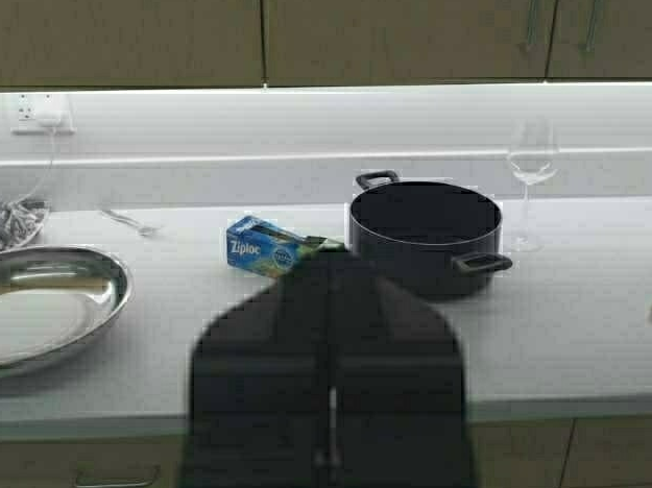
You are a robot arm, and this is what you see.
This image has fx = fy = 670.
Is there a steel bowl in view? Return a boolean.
true
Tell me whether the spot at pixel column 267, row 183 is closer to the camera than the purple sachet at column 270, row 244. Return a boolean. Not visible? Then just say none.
none
